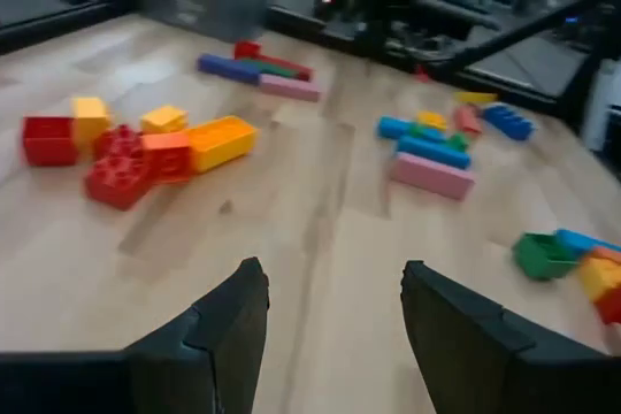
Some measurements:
Query: If the camera photo were rotated 180 degrees, which side of the small yellow block @ (165, 121) would the green block @ (545, 260) appear on: right or left?
A) left
B) right
Result: A) left
Query: If the camera pans steadily, which direction, left or right, makes the small yellow block @ (165, 121) drop out of view soonest?
A) right
B) left
Result: A) right
Query: Which side of the photo, top or bottom, should a crop start from so that the small yellow block @ (165, 121) disappears before the green block @ (545, 260)?
A) top
B) bottom
Result: A) top
